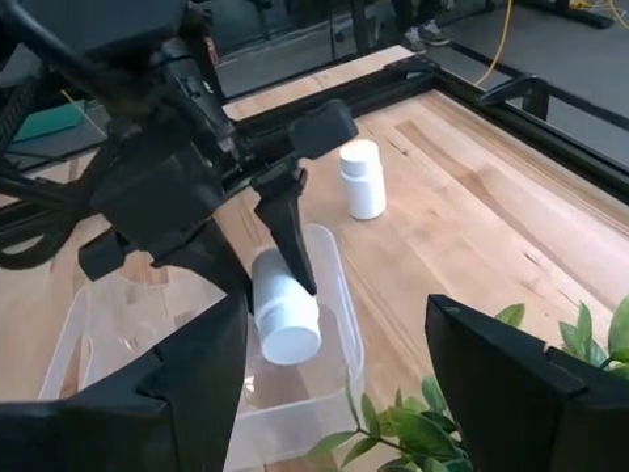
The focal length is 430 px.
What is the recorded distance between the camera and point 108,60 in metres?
0.164

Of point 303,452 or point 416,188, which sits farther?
point 416,188

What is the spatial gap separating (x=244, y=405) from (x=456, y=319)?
0.837 ft

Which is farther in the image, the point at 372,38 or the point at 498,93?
the point at 372,38

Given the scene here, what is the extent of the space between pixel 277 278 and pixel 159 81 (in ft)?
0.418

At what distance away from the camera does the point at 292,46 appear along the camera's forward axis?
342.3cm

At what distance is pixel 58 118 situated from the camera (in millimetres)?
2884

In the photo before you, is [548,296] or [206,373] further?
[548,296]

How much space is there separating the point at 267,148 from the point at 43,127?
3.321m

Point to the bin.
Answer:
(285, 430)

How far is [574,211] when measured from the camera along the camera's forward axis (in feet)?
1.267

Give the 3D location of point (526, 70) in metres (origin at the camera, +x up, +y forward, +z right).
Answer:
(0.980, 2.540, 1.250)

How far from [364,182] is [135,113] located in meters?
0.243

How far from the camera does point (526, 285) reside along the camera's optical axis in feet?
1.110

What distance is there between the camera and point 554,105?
2199 mm

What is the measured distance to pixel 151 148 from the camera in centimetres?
18.4

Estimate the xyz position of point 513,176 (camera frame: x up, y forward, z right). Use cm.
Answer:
(6.1, 43.8, 20.2)

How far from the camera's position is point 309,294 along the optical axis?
0.263 meters
